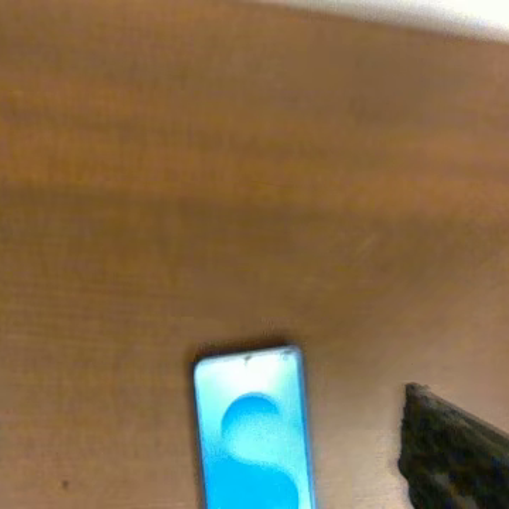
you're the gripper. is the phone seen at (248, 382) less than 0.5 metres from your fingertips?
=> yes
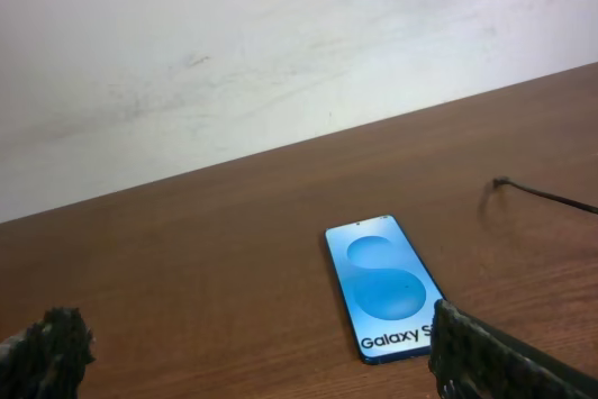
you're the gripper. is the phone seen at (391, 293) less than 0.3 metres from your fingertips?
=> yes
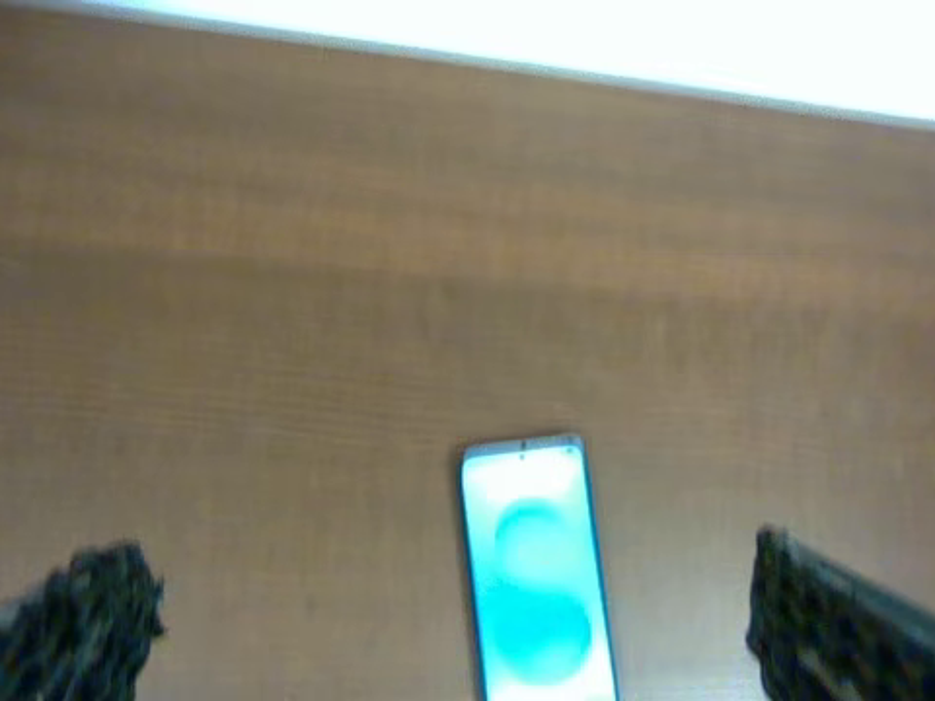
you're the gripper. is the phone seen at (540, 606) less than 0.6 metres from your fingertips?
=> yes
